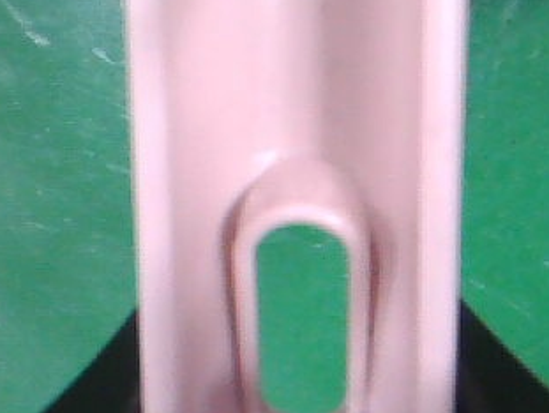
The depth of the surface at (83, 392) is 0.091 meters.
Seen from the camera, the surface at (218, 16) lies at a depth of 0.105 meters.
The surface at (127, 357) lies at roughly 0.097 meters from the camera.
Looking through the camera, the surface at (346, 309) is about 0.218 meters away.
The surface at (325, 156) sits 0.110 meters from the camera.
